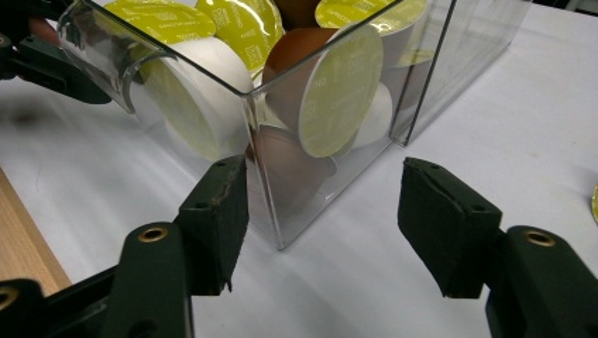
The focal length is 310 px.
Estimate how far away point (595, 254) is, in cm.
15.3
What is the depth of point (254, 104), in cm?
7.9
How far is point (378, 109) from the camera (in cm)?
15.1
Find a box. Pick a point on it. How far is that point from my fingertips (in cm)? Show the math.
Where the fingertips would meet: pixel (322, 186), depth: about 11.2 cm
Box: pixel (357, 80), depth: about 12.0 cm
Forward = object depth - fingertip depth = 12.0 - 11.2 = 0.8 cm
Right of the fingertips: about 1.4 cm
Down from the fingertips: about -4.1 cm
Total distance = sqrt(forward^2 + right^2 + down^2) = sqrt(0.8^2 + 1.4^2 + (-4.1)^2) = 4.4 cm
